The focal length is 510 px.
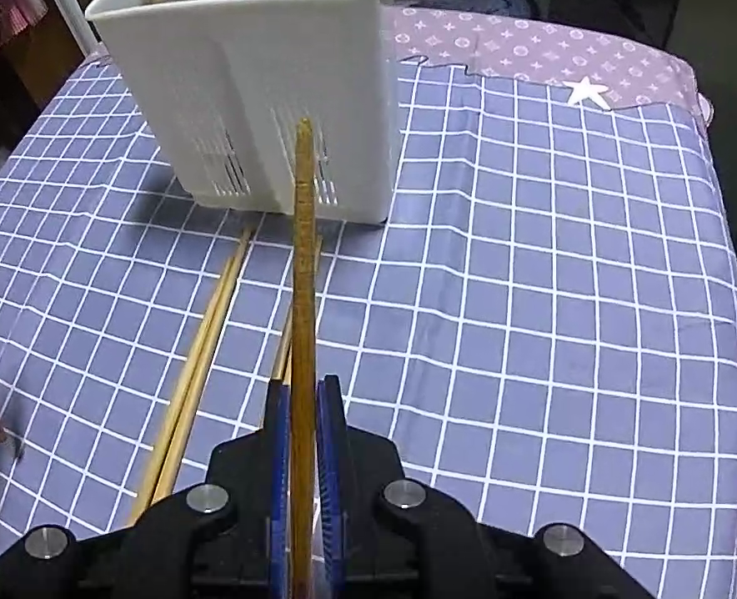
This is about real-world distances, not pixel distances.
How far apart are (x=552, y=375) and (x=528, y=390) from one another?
1.6 centimetres

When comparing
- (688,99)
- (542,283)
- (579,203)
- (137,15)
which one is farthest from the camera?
(688,99)

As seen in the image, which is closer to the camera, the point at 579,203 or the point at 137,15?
the point at 137,15

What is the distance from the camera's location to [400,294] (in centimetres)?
28.2

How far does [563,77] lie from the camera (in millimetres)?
367

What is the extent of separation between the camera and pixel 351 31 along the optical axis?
7.27 inches

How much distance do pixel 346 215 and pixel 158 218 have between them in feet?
0.43

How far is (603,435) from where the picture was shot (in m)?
0.24

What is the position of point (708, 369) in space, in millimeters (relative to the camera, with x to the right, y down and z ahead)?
(198, 42, 248)

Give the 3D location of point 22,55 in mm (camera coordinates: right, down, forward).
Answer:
(-943, -681, 1069)

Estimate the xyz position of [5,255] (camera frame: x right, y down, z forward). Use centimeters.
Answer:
(-27.8, -3.1, 32.3)

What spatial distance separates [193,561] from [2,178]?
0.45m

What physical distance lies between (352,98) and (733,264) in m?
0.27

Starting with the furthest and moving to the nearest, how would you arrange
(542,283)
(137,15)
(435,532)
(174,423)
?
(542,283) > (174,423) > (137,15) > (435,532)

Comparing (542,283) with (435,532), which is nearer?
(435,532)

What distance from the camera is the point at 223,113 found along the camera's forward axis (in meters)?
0.24

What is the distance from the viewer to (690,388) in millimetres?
245

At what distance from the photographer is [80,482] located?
0.789ft

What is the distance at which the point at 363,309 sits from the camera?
0.28 metres

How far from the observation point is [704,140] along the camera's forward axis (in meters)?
0.34

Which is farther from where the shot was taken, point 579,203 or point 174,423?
point 579,203

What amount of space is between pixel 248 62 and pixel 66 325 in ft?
0.68

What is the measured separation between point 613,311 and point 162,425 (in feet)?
0.84
